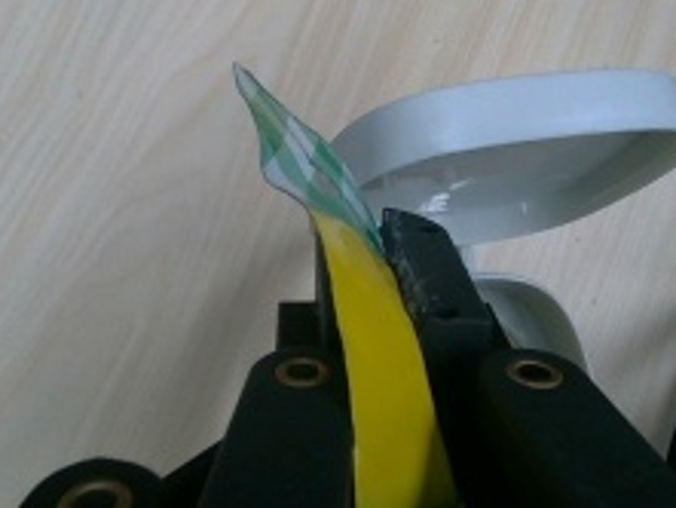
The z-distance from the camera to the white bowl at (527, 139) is 11.0 centimeters.
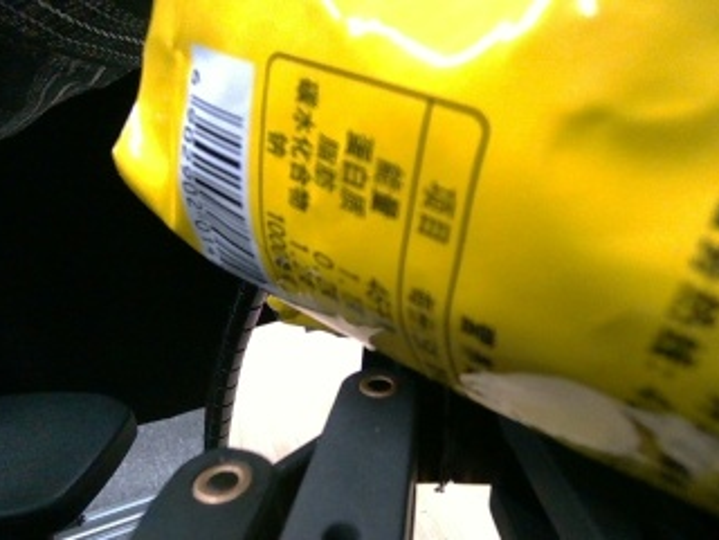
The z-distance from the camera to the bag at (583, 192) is 4.5 centimeters.
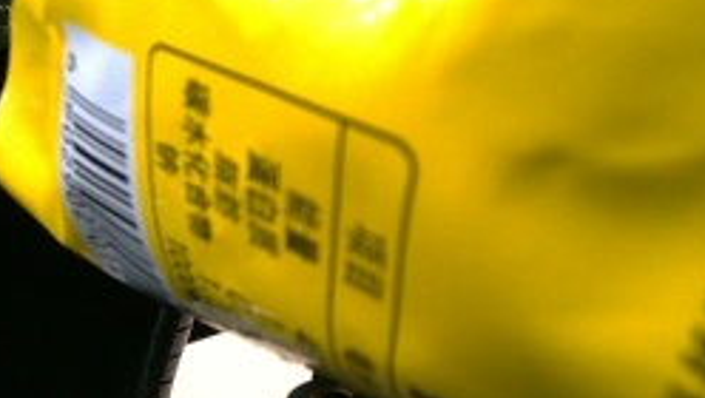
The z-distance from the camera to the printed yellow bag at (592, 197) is 5.0 centimeters.
